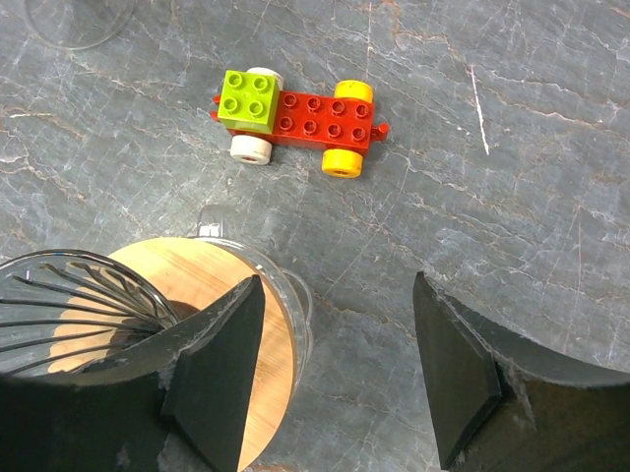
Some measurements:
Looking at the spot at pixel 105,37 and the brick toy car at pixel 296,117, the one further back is the spot at pixel 105,37.
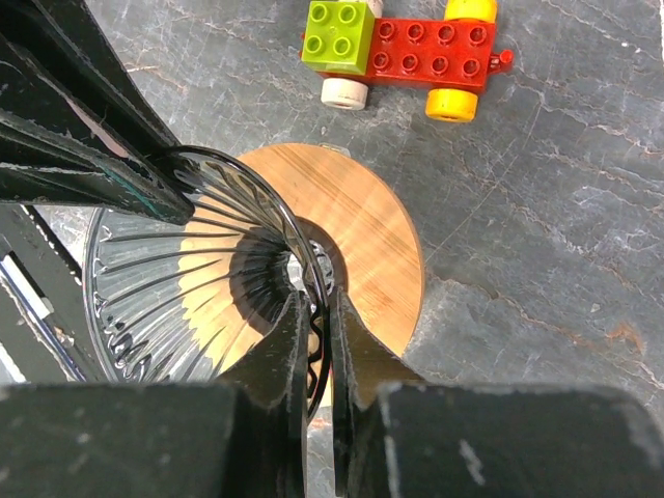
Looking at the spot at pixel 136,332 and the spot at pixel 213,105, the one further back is the spot at pixel 213,105.
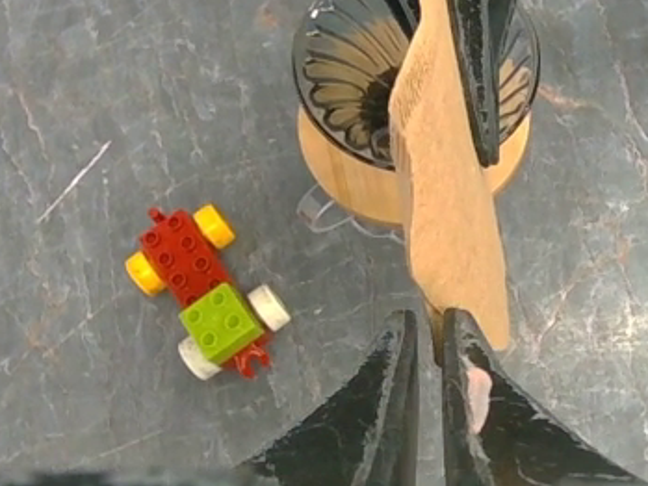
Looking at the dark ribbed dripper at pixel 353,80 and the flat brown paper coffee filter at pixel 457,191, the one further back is the dark ribbed dripper.
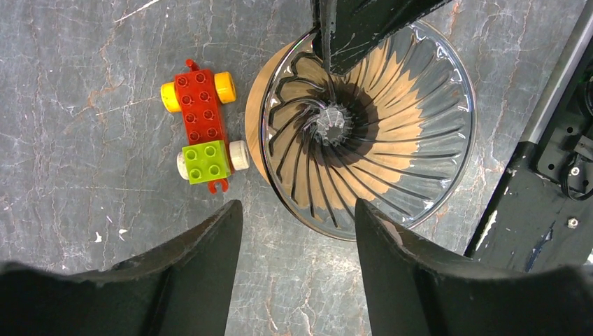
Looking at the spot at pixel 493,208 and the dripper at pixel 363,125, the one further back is the spot at pixel 493,208.
